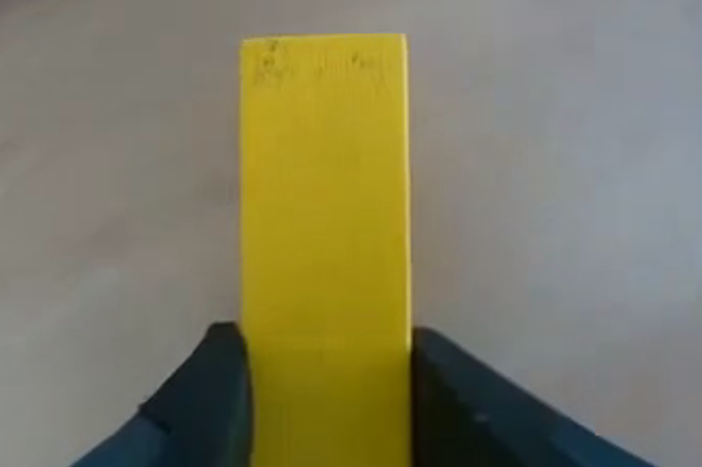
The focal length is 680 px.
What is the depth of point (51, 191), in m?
0.112
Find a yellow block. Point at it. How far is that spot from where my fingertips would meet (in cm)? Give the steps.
Where the fingertips would meet: pixel (328, 368), depth: about 11.0 cm
Yellow block: pixel (323, 82), depth: about 9.5 cm
Ahead = object depth - fingertip depth = 9.5 - 11.0 = -1.5 cm
Right of the fingertips: about -0.2 cm
Down from the fingertips: about -4.2 cm
Distance = sqrt(ahead^2 + right^2 + down^2) = sqrt((-1.5)^2 + (-0.2)^2 + (-4.2)^2) = 4.5 cm
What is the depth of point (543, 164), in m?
0.104
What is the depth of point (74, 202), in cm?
11.2
